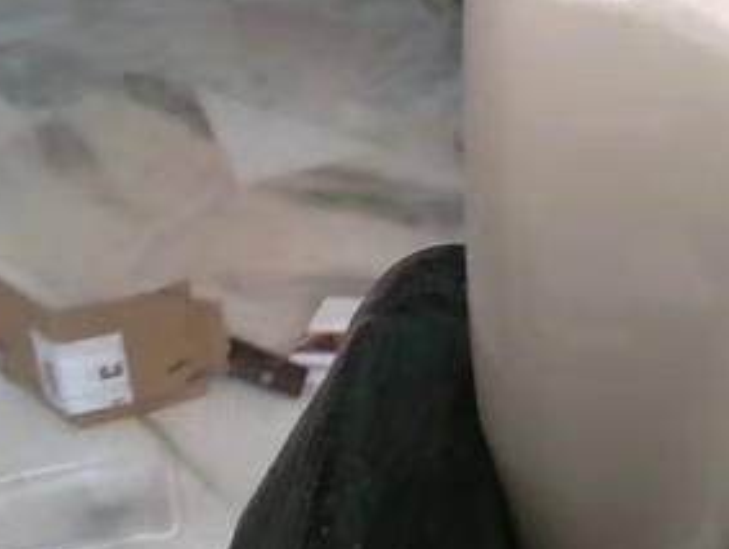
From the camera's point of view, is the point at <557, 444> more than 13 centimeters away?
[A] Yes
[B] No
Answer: B
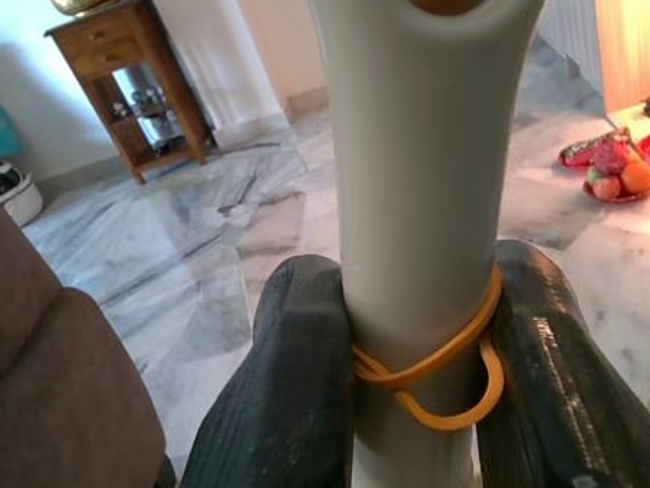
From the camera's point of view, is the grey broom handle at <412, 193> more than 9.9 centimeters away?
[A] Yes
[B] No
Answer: B
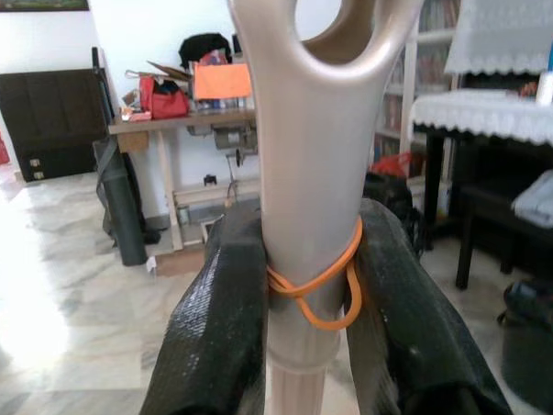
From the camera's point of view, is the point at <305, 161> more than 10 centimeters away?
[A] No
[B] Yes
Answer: A
